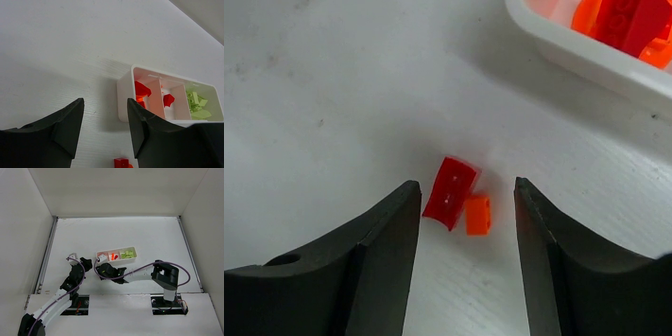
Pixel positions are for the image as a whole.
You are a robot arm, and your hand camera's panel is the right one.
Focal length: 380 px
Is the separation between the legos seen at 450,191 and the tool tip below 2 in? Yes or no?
Yes
